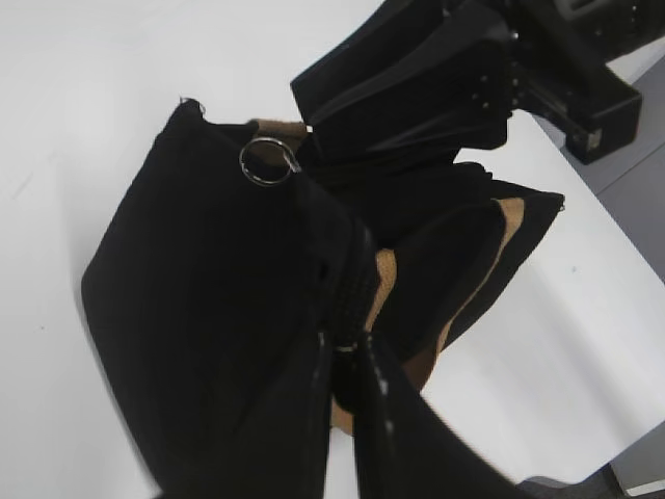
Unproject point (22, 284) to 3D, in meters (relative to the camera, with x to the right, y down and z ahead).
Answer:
(-0.182, 0.029, 0.300)

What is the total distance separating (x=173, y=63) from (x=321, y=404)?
450 mm

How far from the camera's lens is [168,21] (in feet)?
1.654

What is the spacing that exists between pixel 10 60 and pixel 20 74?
1.6 centimetres

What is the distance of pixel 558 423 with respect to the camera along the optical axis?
0.396m

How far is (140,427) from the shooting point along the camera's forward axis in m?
0.267

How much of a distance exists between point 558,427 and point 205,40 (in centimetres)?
46.8

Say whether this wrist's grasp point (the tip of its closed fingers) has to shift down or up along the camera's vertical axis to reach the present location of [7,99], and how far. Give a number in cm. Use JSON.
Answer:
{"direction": "up", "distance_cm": 13.1}

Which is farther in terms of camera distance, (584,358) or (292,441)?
(584,358)

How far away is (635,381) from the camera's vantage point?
459mm

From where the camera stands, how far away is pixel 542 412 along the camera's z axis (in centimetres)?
39.6

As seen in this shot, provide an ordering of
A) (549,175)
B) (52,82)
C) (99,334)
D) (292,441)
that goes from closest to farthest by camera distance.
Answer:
1. (292,441)
2. (99,334)
3. (52,82)
4. (549,175)

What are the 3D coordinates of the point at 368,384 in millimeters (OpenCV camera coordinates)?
(6, 27, 92)

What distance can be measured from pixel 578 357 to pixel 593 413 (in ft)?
0.161

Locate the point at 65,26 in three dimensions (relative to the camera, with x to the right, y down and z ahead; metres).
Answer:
(-0.232, -0.180, 0.443)

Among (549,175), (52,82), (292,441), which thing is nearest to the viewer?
(292,441)

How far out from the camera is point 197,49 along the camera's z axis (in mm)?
496

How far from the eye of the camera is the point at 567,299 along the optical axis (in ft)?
1.606

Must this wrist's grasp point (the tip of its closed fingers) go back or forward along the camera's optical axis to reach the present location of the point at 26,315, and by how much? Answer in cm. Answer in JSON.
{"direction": "forward", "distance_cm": 17.1}

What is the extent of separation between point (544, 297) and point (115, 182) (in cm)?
38.3

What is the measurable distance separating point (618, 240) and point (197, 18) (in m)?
0.522

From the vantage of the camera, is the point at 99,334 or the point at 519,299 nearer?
the point at 99,334

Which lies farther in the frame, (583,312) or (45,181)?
(583,312)

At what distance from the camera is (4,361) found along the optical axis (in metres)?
0.273

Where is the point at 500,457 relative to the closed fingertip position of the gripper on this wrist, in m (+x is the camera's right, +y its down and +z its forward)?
(0.113, 0.123, 0.238)

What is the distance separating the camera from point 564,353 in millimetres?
444

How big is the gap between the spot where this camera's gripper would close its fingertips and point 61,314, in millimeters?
241
